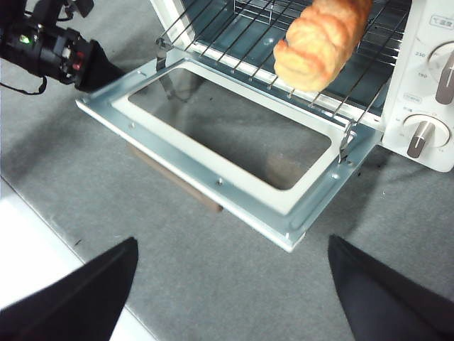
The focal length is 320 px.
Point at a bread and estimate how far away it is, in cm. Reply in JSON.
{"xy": [319, 39], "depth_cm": 27.5}
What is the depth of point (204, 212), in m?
0.372
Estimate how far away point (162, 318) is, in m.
0.328
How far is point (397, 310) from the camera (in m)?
0.079
